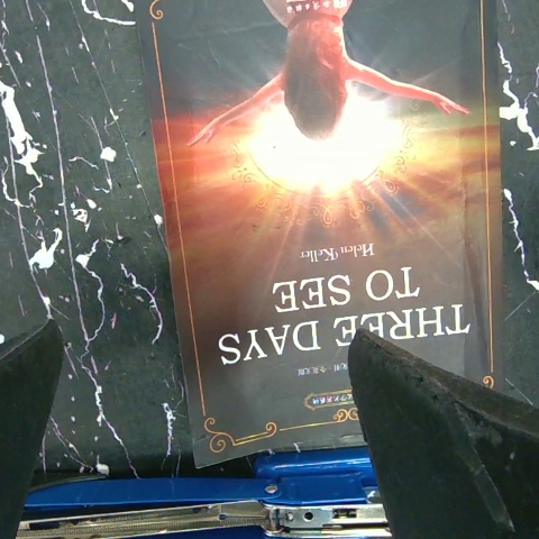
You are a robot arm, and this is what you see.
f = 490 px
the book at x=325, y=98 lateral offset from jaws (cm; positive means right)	5
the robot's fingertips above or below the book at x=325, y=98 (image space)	below
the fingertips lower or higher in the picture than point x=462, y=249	lower
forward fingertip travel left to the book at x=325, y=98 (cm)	10
